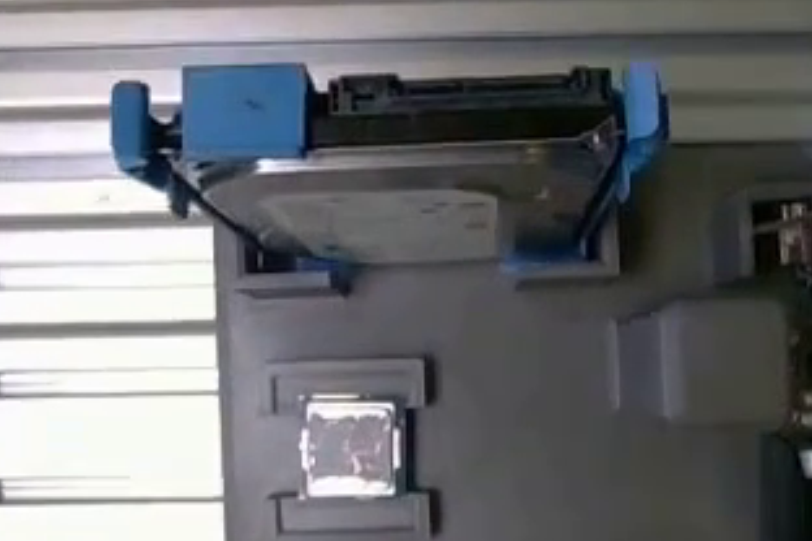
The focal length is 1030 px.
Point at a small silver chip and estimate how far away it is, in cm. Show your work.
Pixel: (350, 438)
Endpoints: (300, 448), (402, 448)
Size in pixels = 402 - 300 = 102 px
Real size: about 3.5 cm
Distance = focal length * real size / size in pixels = 1030 * 3.5 / 102 = 35.3 cm
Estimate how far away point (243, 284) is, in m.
0.330
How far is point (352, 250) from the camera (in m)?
0.327
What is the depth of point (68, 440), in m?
0.375
